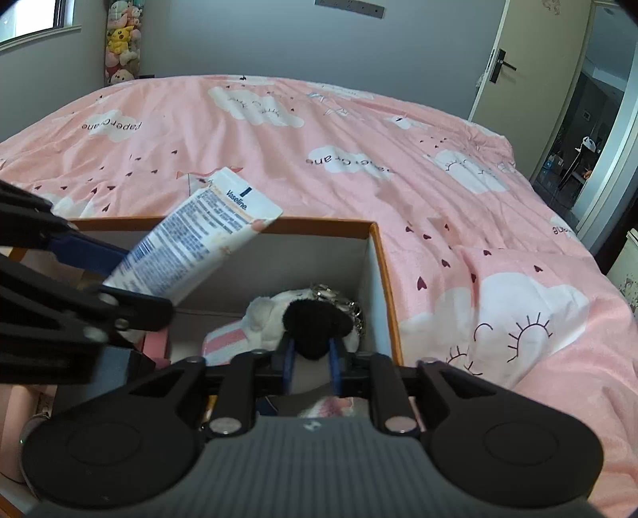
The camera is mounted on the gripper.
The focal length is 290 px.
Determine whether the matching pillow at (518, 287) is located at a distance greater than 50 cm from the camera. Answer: No.
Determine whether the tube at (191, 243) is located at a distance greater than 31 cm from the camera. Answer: No.
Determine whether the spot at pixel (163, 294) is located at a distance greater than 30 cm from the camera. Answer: No.
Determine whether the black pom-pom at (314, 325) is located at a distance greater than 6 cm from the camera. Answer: Yes.
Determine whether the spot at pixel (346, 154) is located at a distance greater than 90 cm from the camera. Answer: No.
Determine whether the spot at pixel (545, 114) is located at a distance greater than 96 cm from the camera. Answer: Yes.
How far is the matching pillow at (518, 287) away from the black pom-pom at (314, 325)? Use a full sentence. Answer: The actual distance between the matching pillow at (518, 287) and the black pom-pom at (314, 325) is close to 24.7 cm.
